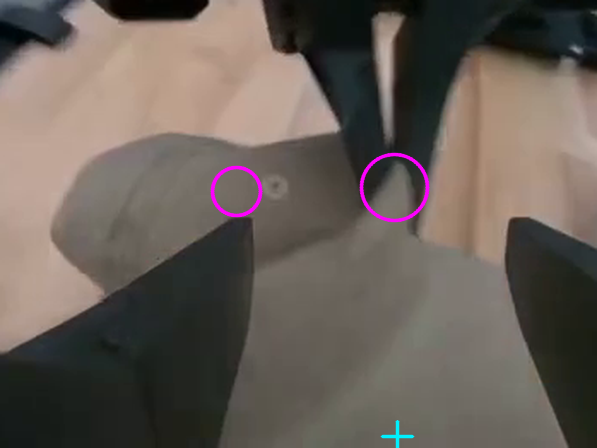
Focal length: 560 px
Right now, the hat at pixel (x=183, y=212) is 8.2cm from the gripper tips.
